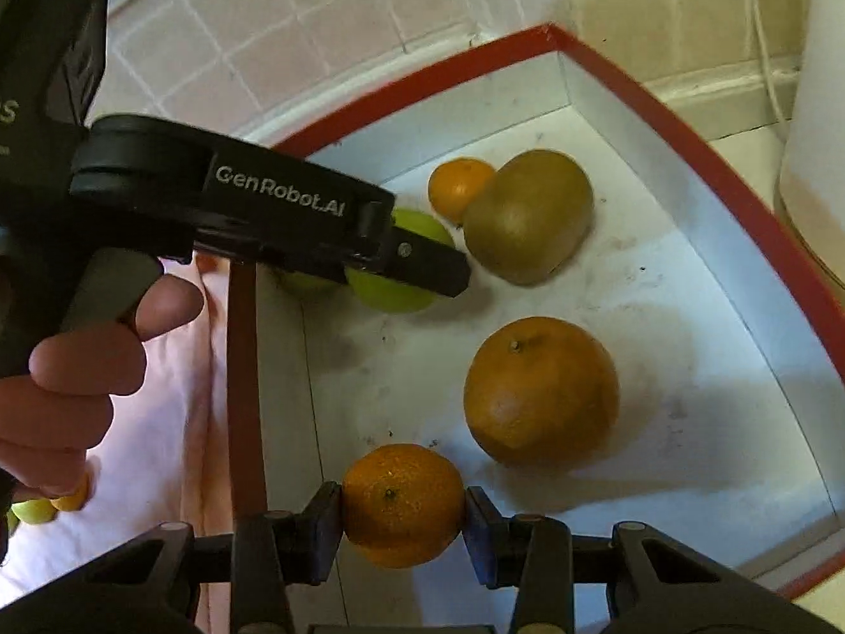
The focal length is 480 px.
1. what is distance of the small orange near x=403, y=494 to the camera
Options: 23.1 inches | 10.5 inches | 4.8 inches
4.8 inches
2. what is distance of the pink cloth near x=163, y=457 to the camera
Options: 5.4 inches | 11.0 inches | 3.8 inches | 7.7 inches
11.0 inches
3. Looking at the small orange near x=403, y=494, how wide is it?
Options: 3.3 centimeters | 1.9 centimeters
3.3 centimeters
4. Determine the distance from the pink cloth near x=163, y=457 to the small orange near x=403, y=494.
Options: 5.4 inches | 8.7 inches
8.7 inches
